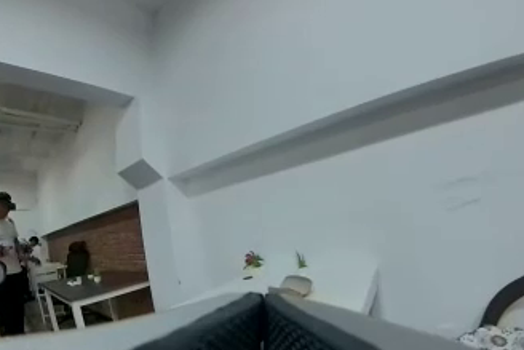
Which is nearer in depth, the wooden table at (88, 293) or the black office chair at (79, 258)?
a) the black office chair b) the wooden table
b) the wooden table
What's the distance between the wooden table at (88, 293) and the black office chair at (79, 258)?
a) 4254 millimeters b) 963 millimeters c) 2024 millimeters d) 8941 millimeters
c) 2024 millimeters
